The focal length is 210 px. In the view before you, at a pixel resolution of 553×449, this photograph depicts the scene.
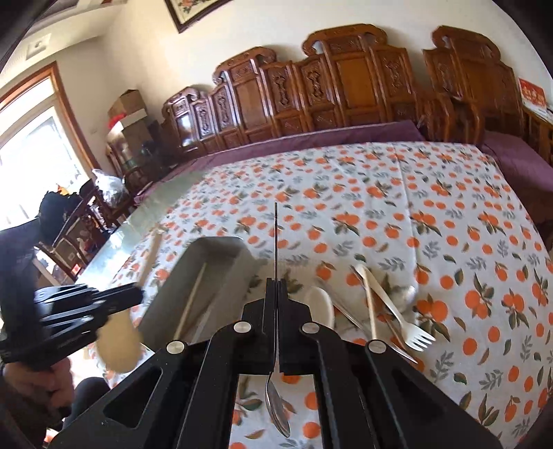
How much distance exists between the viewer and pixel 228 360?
0.201ft

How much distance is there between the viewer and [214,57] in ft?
3.741

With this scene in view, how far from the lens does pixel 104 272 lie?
1.739ft

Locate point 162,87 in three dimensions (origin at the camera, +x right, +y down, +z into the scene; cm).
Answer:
(-106.0, -136.9, 143.5)

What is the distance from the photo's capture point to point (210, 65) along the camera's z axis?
1.198 meters

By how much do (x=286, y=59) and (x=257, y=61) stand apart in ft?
0.630

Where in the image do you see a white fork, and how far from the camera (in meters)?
(397,311), 0.203 meters

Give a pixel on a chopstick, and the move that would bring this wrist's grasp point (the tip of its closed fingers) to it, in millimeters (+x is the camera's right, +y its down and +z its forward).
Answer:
(370, 307), offset (107, 49, 87)

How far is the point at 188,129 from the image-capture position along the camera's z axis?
1603 mm

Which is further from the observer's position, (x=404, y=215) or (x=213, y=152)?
(x=213, y=152)

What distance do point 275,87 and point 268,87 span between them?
4.9cm

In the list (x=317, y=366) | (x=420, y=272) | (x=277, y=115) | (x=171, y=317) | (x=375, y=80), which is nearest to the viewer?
(x=317, y=366)

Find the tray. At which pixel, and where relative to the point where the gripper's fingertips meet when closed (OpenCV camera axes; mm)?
(221,249), offset (-95, -8, 236)

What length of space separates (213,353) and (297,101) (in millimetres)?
1379

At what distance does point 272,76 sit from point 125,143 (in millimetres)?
1461

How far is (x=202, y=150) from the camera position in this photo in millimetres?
1643

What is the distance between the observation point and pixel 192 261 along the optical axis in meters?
0.359

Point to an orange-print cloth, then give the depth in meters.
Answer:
[415, 207], 0.316 meters

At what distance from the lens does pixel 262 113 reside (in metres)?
1.272

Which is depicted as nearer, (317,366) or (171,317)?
(317,366)

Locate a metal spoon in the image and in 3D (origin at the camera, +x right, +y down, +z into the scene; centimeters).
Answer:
(278, 411), at (0.4, 18.8, 16.6)

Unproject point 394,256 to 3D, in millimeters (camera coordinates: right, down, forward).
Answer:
(168, 33, 265)

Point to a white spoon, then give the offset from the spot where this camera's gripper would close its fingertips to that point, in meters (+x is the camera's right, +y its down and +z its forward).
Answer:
(320,306), offset (0.051, 0.049, 0.106)
